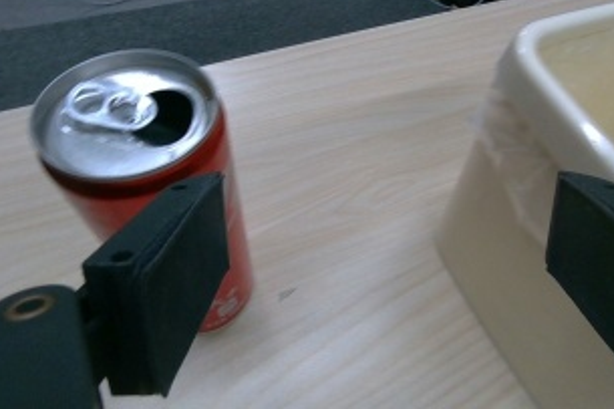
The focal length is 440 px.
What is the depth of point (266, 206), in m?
0.29
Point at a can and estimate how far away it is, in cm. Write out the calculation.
Location: (129, 131)
Edges: (99, 235), (227, 131)
Size in pixels = √((227 − 99)² + (235 − 131)²) = 165 px
Real size ≈ 4.9 cm
Distance from the camera = focal length × real size ÷ size in pixels = 440 × 4.9 ÷ 165 = 13.1 cm
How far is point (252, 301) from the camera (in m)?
0.25
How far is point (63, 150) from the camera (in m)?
0.12
